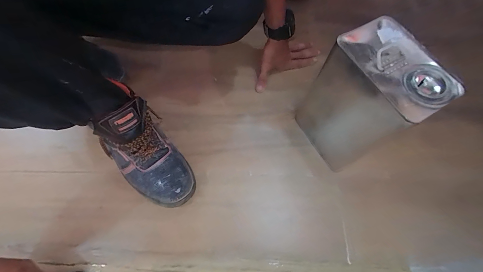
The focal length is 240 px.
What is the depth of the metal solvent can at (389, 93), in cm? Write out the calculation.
Endpoints: (301, 129), (425, 49)
True size ≈ 27.7 cm
Size in pixels = sqrt((425 - 301)^2 + (129 - 49)^2) = 148 px
Depth = focal length * true size / size in pixels = 240 * 27.7 / 148 = 44.9 cm
